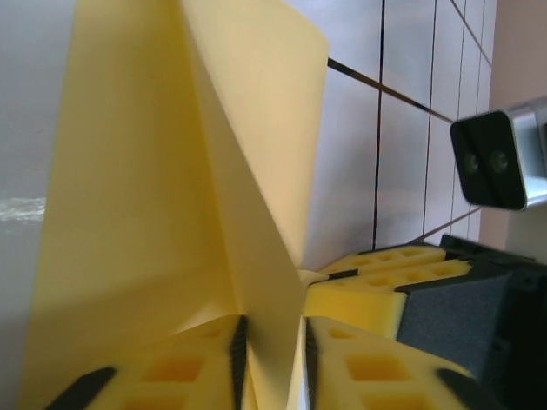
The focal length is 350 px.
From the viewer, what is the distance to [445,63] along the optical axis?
297mm

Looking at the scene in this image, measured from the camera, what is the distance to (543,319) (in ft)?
0.395

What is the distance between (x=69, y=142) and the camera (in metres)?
0.071

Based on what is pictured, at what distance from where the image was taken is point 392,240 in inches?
8.88

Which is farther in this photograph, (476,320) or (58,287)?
(476,320)

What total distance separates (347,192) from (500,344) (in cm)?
8.7

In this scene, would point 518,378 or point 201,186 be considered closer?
point 201,186

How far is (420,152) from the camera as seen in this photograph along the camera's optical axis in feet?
0.847

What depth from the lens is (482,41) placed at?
0.420 meters

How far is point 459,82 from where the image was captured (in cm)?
34.3

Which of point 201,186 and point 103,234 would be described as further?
point 201,186

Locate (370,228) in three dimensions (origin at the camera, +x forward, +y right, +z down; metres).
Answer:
(0.195, 0.055, 0.013)

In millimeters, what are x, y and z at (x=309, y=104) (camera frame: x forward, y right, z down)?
(139, 14, -41)

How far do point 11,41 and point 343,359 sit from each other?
0.088 meters

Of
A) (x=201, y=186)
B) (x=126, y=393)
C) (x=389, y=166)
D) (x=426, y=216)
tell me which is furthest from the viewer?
(x=426, y=216)

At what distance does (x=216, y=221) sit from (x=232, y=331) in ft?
0.118

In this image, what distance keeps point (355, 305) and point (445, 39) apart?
27.1 centimetres

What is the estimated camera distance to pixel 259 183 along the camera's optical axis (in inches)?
4.69

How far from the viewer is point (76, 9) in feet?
0.231

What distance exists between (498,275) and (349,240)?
7.0 centimetres

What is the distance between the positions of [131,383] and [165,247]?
0.123ft

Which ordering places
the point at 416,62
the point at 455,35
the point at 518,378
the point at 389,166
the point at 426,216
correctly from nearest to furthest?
the point at 518,378 → the point at 389,166 → the point at 416,62 → the point at 426,216 → the point at 455,35

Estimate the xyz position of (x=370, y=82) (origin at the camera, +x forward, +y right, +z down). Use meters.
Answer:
(0.181, 0.051, -0.065)
